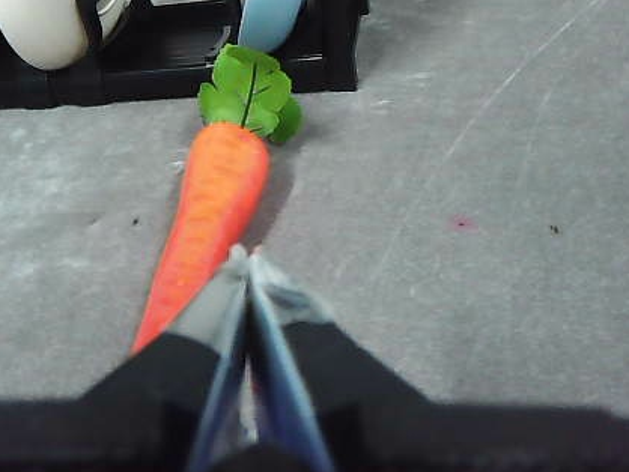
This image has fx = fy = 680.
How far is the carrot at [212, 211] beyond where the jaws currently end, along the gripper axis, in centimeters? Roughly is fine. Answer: 15 centimeters.
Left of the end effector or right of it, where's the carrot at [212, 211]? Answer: Left.
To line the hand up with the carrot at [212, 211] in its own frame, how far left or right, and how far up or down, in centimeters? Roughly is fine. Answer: Left: 2 centimeters and down: 6 centimeters.
